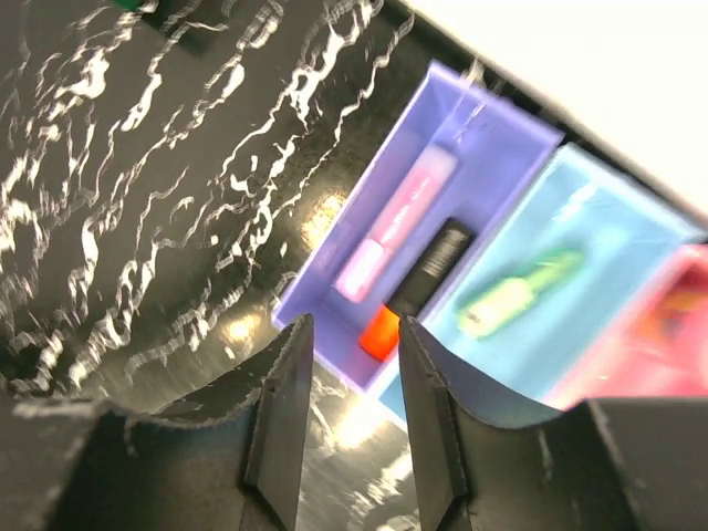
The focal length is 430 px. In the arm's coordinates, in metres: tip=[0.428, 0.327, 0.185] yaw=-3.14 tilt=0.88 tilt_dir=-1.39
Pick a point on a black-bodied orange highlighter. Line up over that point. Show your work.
Black-bodied orange highlighter: at (418, 285)
Spot straight below the gripper: (401, 298)
Error right in the image ≈ 0.012 m
Error up in the image ≈ 0.008 m
Image right, in the arm's axes = (cos(yaw), sin(yaw)) = (cos(-3.14), sin(-3.14)) = (-1.000, -0.002)
Image up, in the arm's axes = (-sin(yaw), cos(yaw)) = (0.002, -1.000)
Move = error right × image right + error up × image up = 0.012 × (-1.000, -0.002) + 0.008 × (0.002, -1.000) = (-0.012, -0.008) m
Target = tip + move = (0.428, 0.327) + (-0.012, -0.008) = (0.416, 0.319) m
Length of the move = √((-0.012)² + (-0.008)²) = 0.014 m
Already lined up (within 0.02 m)? 0.014 < 0.02, so yes
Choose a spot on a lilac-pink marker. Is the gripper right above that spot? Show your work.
Lilac-pink marker: at (395, 225)
Spot straight below the gripper: (401, 298)
Error right in the image ≈ -0.003 m
Error up in the image ≈ 0.049 m
Image right, in the arm's axes = (cos(yaw), sin(yaw)) = (cos(-3.14), sin(-3.14)) = (-1.000, -0.002)
Image up, in the arm's axes = (-sin(yaw), cos(yaw)) = (0.002, -1.000)
Move = error right × image right + error up × image up = -0.003 × (-1.000, -0.002) + 0.049 × (0.002, -1.000) = (0.003, -0.049) m
Target = tip + move = (0.428, 0.327) + (0.003, -0.049) = (0.431, 0.278) m
Length of the move = √(0.003² + (-0.049)²) = 0.049 m
Lined up (within 0.02 m)? 0.049 ≥ 0.02, so no
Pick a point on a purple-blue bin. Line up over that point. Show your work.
Purple-blue bin: at (332, 293)
Spot straight below the gripper: (401, 298)
Error right in the image ≈ -0.050 m
Error up in the image ≈ 0.002 m
Image right, in the arm's axes = (cos(yaw), sin(yaw)) = (cos(-3.14), sin(-3.14)) = (-1.000, -0.002)
Image up, in the arm's axes = (-sin(yaw), cos(yaw)) = (0.002, -1.000)
Move = error right × image right + error up × image up = -0.050 × (-1.000, -0.002) + 0.002 × (0.002, -1.000) = (0.050, -0.002) m
Target = tip + move = (0.428, 0.327) + (0.050, -0.002) = (0.478, 0.325) m
Length of the move = √(0.050² + (-0.002)²) = 0.050 m
Already lined up (within 0.02 m)? 0.050 ≥ 0.02, so no
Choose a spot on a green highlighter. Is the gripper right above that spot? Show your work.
Green highlighter: at (514, 292)
Spot straight below the gripper: (401, 298)
Error right in the image ≈ 0.072 m
Error up in the image ≈ 0.004 m
Image right, in the arm's axes = (cos(yaw), sin(yaw)) = (cos(-3.14), sin(-3.14)) = (-1.000, -0.002)
Image up, in the arm's axes = (-sin(yaw), cos(yaw)) = (0.002, -1.000)
Move = error right × image right + error up × image up = 0.072 × (-1.000, -0.002) + 0.004 × (0.002, -1.000) = (-0.072, -0.004) m
Target = tip + move = (0.428, 0.327) + (-0.072, -0.004) = (0.356, 0.323) m
Length of the move = √((-0.072)² + (-0.004)²) = 0.072 m
Lined up (within 0.02 m)? 0.072 ≥ 0.02, so no
